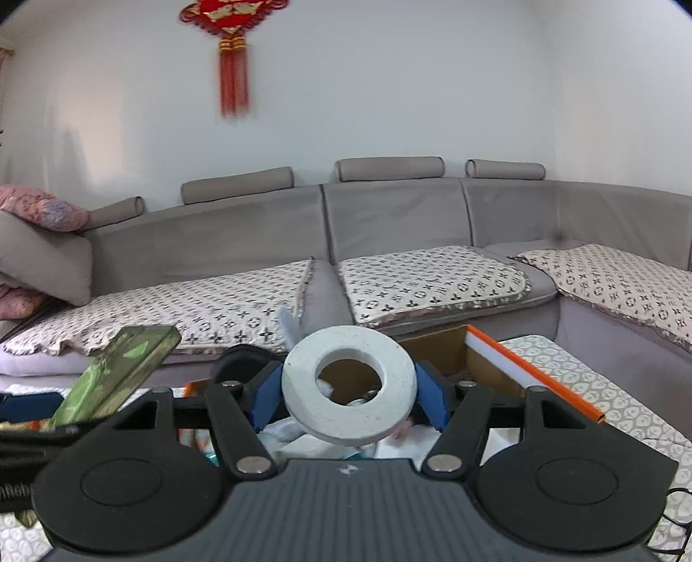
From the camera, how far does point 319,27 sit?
3.189 feet

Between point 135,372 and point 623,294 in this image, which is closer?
point 135,372

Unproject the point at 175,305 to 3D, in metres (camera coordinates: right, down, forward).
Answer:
(-0.472, 0.025, 0.769)

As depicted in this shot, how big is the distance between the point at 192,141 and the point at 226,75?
0.293 m

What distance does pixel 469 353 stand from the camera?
0.245 meters

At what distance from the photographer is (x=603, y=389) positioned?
0.237 meters

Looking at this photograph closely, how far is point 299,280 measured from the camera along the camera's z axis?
33.03 inches

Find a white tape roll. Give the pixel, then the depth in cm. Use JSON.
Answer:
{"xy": [348, 385], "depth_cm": 22.2}

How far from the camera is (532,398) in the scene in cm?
7.7

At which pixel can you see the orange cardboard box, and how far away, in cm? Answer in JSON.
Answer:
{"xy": [532, 368], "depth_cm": 17.5}

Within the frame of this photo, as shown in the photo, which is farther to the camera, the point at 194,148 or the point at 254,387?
the point at 194,148

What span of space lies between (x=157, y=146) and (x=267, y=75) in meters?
0.517

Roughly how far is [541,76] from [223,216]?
1663 millimetres

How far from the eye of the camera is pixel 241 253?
111.6cm

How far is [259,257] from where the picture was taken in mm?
1128

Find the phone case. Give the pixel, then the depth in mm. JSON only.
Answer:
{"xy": [117, 372], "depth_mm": 110}

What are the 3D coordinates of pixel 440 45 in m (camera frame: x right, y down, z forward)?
(0.387, -1.103, 1.066)

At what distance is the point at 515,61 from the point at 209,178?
4.955 feet

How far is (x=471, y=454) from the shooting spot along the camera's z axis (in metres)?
0.057

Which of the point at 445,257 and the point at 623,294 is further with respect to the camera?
the point at 445,257
